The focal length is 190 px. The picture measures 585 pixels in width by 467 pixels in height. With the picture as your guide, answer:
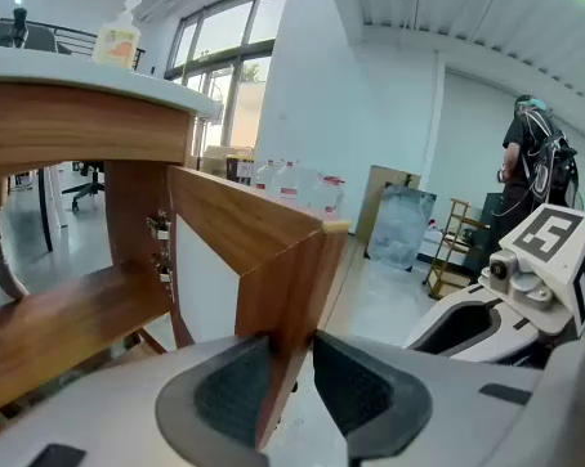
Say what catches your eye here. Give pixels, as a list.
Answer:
- soap bottle (117, 32)

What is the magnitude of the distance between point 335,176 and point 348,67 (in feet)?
4.951

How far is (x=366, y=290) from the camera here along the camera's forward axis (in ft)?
4.223

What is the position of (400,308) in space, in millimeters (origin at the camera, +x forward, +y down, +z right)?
(1145, 487, 702)

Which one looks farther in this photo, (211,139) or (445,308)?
(211,139)

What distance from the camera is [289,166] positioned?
1915 mm

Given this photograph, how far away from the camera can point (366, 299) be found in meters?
1.167

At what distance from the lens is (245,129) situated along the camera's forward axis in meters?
3.112

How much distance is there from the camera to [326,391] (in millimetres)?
84

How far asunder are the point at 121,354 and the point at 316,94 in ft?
10.001

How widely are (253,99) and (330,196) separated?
96.49 inches

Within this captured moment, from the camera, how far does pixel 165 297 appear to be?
33.2 centimetres

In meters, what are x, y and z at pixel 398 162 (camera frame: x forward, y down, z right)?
(2.117, -0.849, 1.278)

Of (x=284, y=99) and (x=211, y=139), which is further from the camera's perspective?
(x=211, y=139)

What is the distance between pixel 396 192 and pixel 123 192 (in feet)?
6.536

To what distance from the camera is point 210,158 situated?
2593 millimetres

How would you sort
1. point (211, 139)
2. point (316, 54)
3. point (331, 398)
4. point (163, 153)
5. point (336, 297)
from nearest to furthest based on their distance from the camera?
point (331, 398)
point (163, 153)
point (336, 297)
point (316, 54)
point (211, 139)

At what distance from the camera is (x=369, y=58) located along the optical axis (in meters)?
1.933
